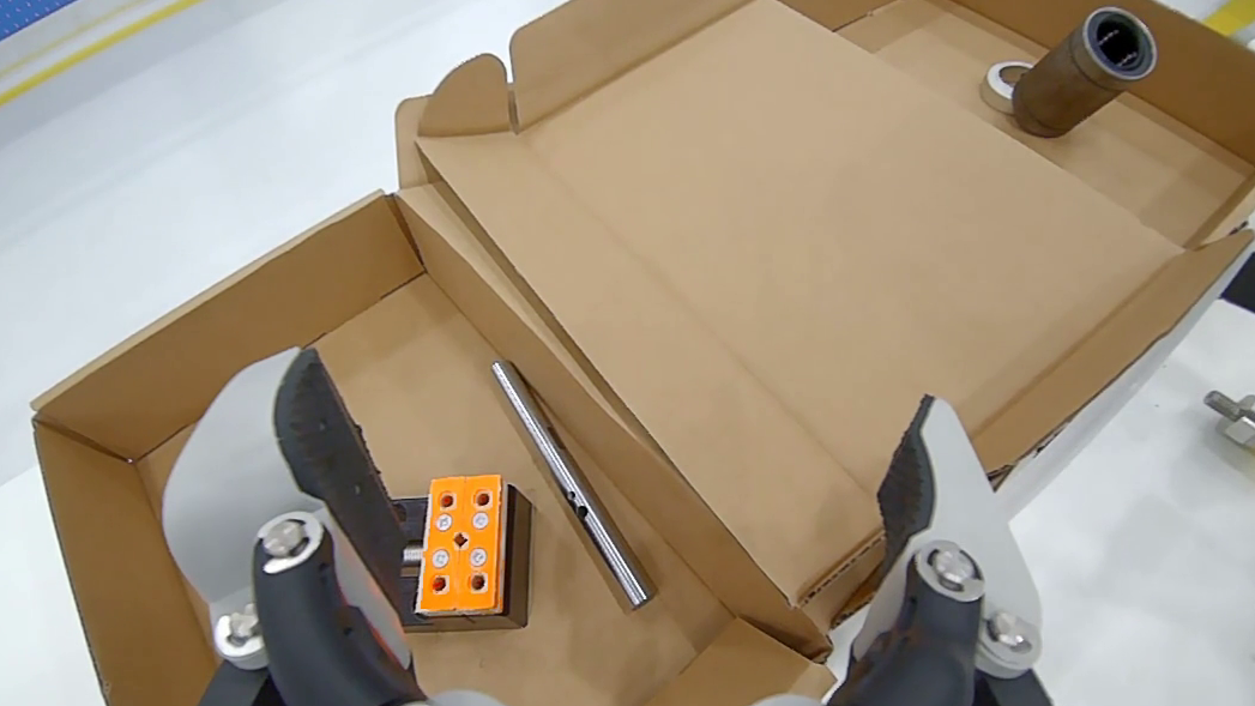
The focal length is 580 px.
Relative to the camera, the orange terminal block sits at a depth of 237 mm.
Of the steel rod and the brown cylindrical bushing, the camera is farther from the brown cylindrical bushing.
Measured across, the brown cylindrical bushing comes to 49 mm.
